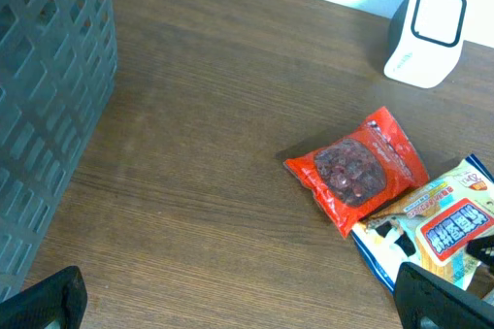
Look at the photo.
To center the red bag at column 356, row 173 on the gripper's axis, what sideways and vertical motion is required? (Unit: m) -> right: 0.138 m, down: 0.098 m
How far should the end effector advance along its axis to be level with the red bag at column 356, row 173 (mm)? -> 271 mm
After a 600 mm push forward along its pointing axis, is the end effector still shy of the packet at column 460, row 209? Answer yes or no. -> no
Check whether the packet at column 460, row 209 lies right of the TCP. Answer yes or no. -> yes
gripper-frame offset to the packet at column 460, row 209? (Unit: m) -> right: 0.267 m, down: 0.138 m, forward: 0.253 m
